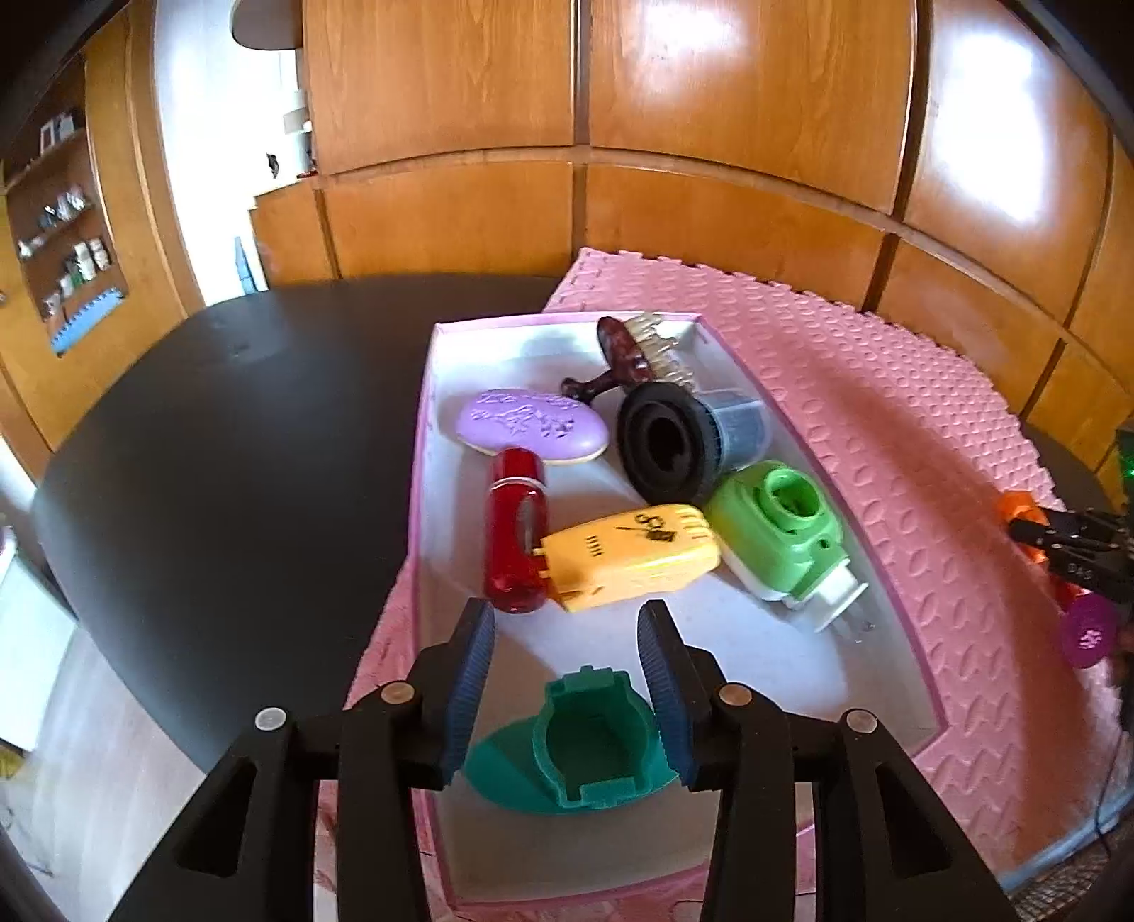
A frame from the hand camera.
Suppose a calibration error shifted a marker from the red bottle at [517, 491] to the green toy at [777, 530]. In which direction is the shift, left or right?
Options: left | right
=> right
If the arm must stay on the far side of the green toy at [777, 530] from the red bottle at [517, 491], which side of the green toy at [777, 530] should it be on, left or right?
Options: right | left
=> right
